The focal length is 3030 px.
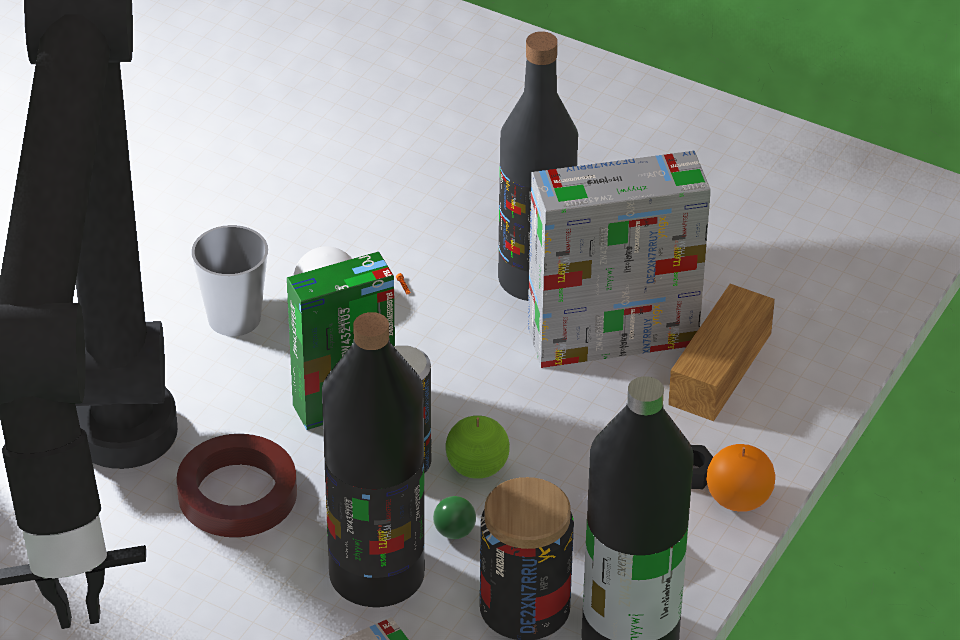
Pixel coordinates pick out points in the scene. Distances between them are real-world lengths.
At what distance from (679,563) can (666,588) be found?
0.025 metres

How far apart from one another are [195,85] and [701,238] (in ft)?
2.217

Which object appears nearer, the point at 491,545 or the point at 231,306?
the point at 491,545

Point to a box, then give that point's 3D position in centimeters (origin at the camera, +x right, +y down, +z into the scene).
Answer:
[617, 257], at (13.1, -6.0, 289.6)

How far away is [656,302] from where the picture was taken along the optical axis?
2948 millimetres

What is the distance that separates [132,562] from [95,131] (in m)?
0.354

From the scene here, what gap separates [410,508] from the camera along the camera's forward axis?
2679 millimetres

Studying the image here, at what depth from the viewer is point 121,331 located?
277.2cm

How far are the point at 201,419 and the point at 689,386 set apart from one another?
1.544 ft

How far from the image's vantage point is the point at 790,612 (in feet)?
11.993

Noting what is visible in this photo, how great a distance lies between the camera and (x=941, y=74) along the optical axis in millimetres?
4415

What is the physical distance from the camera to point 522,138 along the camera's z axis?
9.571 ft

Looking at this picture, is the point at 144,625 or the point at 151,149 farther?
the point at 151,149

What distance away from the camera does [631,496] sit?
99.99 inches

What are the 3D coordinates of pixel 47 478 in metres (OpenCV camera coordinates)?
(-0.332, 0.122, 2.328)

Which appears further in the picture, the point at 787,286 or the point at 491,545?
the point at 787,286

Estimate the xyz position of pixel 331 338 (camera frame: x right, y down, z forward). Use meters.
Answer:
(-0.139, 0.017, 2.844)

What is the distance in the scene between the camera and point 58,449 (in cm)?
232.7
